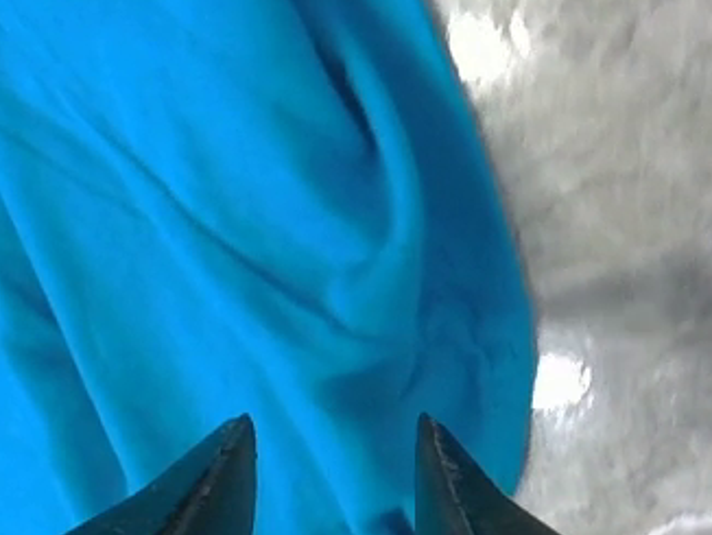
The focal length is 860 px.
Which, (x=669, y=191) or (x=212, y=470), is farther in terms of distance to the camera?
(x=669, y=191)

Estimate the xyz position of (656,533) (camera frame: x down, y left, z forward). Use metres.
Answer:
(0.057, -0.064, 0.178)

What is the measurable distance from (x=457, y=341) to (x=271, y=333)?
3.9 centimetres

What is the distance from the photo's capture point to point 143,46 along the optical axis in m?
0.17

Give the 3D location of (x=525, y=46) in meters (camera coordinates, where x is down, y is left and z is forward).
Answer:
(-0.041, -0.032, 0.163)

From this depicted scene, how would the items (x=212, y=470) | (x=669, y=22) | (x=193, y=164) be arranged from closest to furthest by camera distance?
(x=212, y=470) → (x=669, y=22) → (x=193, y=164)

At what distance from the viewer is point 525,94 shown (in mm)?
165

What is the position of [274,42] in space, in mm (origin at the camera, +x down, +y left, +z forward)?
(-42, 15, 163)

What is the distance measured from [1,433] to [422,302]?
154mm

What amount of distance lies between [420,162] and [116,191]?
0.07m

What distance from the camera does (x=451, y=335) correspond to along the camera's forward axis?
0.586 ft

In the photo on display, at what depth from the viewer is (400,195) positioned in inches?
6.42

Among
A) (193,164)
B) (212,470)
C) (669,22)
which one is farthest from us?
(193,164)

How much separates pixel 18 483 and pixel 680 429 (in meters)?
0.20

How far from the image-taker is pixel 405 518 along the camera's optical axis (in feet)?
0.60

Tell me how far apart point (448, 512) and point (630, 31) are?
0.318ft

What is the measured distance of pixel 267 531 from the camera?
20.0 cm

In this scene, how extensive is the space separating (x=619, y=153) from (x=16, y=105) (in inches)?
5.31

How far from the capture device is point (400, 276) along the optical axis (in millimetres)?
166

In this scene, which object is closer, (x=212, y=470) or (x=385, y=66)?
(x=212, y=470)

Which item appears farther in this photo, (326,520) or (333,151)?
(326,520)

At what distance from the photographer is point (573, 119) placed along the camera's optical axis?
0.534 feet

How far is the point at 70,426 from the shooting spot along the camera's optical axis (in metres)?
0.22
